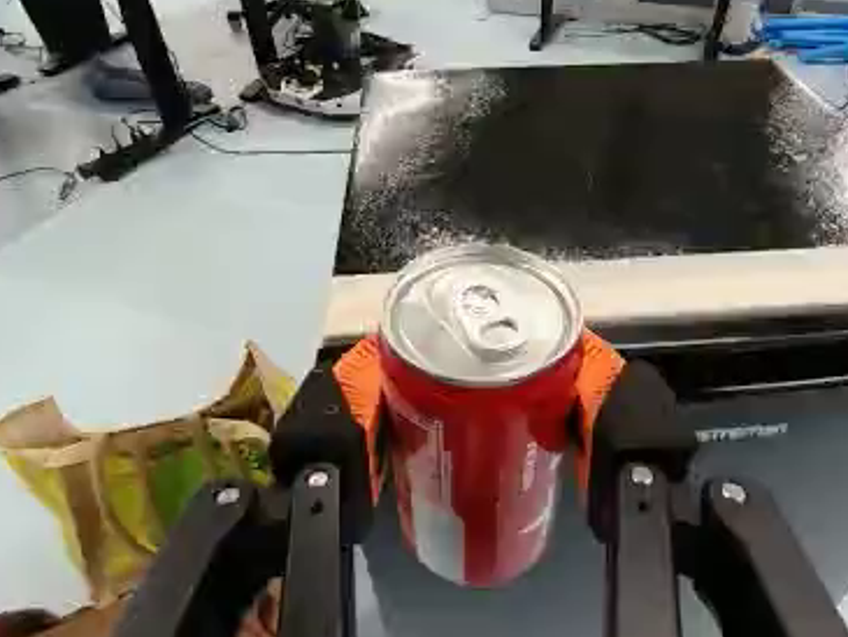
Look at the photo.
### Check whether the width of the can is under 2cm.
No

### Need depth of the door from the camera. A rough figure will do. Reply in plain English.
Around 37cm.

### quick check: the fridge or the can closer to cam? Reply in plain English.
Pretty sure it's the can.

